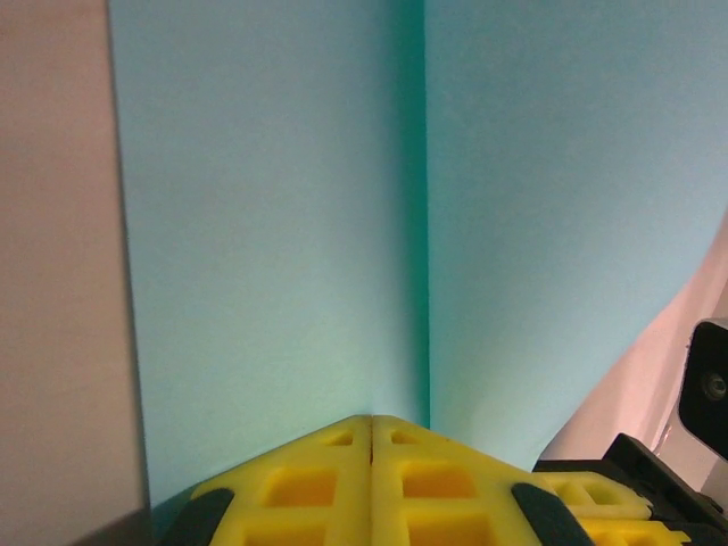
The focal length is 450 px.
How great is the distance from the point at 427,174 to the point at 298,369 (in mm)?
44

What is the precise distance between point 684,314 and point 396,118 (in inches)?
14.87

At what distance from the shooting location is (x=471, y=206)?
0.316 ft

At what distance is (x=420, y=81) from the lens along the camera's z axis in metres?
0.077

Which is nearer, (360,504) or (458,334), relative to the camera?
(360,504)

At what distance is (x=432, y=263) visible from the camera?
9.7 cm

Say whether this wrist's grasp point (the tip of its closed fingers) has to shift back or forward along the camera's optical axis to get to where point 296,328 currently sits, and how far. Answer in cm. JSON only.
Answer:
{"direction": "back", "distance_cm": 2.3}

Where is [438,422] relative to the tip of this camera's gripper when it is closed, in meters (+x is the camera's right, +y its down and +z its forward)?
(0.018, 0.005, 0.024)

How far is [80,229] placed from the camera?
44mm

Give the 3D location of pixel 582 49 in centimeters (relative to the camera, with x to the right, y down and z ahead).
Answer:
(5.0, -5.1, 10.1)

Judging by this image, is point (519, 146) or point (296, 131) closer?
point (296, 131)

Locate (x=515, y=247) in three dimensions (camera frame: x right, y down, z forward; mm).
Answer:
(37, -6, 110)

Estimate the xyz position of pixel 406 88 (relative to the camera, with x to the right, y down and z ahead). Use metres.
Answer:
(0.007, -0.031, 0.074)

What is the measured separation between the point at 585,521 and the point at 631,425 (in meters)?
0.275

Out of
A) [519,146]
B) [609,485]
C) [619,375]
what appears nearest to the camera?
[519,146]

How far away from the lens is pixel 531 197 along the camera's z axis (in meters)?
0.107

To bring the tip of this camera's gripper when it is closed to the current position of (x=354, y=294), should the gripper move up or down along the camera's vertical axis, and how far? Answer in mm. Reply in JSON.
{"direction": "up", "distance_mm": 31}

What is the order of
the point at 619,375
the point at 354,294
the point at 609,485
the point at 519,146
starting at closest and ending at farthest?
the point at 354,294, the point at 519,146, the point at 609,485, the point at 619,375

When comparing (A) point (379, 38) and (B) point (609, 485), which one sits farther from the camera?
(B) point (609, 485)

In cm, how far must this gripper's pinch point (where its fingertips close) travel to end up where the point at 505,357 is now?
4.8

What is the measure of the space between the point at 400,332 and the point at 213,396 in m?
0.042

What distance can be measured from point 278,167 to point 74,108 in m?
0.024

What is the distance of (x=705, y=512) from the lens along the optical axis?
0.473 feet

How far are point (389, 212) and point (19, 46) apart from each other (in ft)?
0.179

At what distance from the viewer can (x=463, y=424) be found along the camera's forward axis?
0.387ft

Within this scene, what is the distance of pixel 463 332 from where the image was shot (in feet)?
0.358

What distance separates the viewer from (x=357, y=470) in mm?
68
